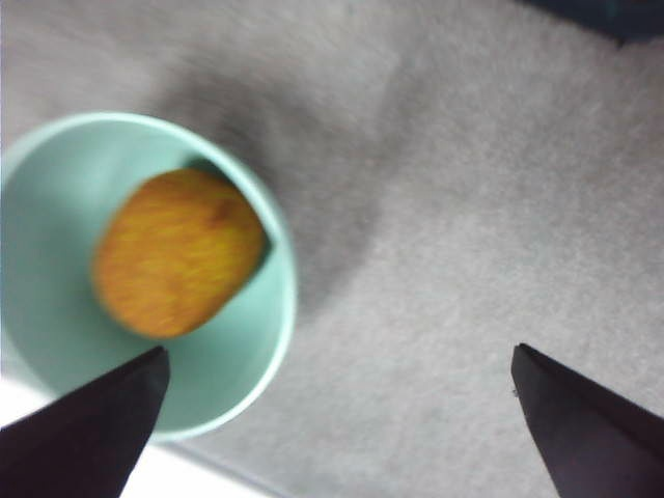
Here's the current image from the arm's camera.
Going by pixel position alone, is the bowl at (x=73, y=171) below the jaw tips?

No.

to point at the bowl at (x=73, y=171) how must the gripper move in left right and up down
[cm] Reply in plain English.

Shift it 10.1 centimeters to the left and 3.5 centimeters up.

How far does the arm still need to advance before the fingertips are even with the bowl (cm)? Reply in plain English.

Around 7.2 centimeters to go.

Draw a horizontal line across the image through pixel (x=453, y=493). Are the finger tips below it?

No.

